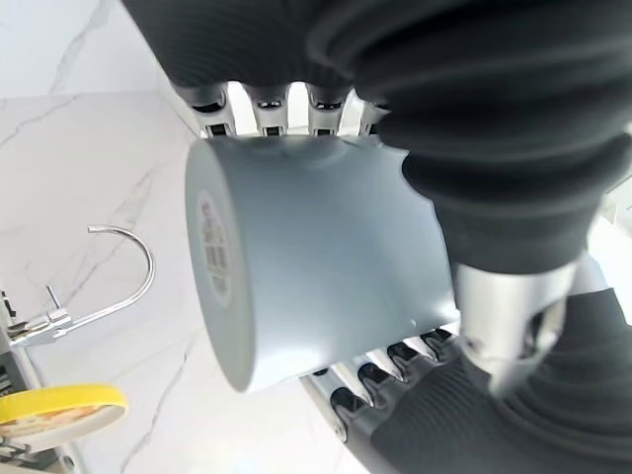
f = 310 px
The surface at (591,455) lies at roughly 9 cm from the camera.
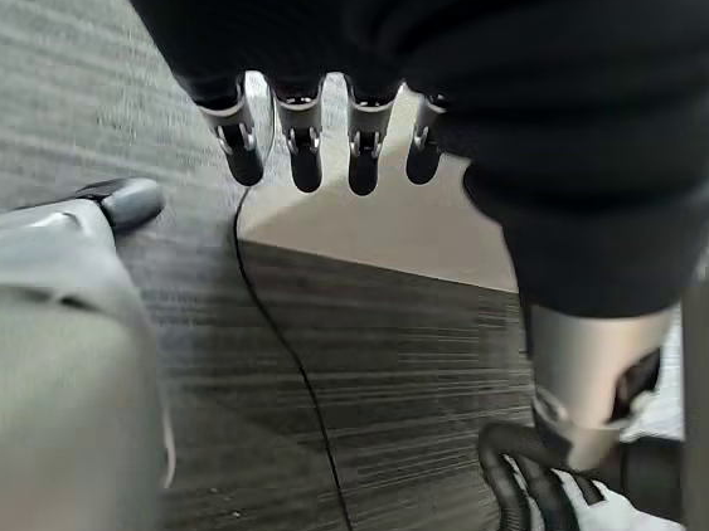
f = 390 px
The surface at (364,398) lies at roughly 80 cm from the camera.
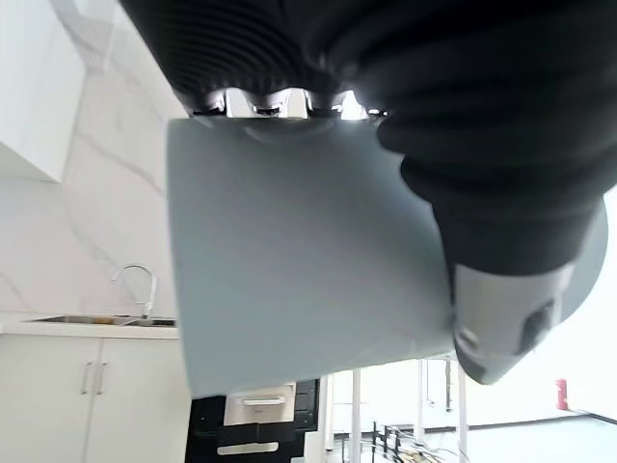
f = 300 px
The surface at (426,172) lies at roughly 6 cm from the camera.
